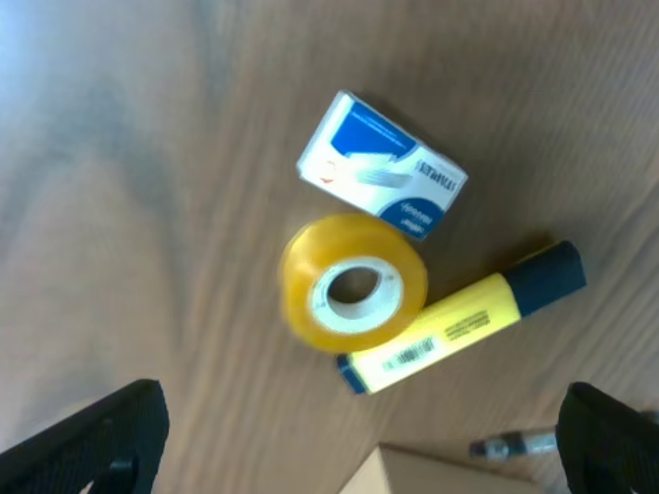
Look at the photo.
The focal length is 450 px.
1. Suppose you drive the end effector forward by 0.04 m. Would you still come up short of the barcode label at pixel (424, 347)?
Yes
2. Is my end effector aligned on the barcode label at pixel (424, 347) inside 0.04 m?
No
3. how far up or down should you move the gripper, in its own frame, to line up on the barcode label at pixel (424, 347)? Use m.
0.052 m down
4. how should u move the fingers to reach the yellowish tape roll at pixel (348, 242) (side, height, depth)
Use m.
0.003 m to the left, 0.003 m up and 0.074 m forward
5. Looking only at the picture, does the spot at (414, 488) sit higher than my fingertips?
No
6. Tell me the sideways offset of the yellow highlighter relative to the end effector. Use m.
0.057 m to the right
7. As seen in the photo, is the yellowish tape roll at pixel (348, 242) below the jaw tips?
No
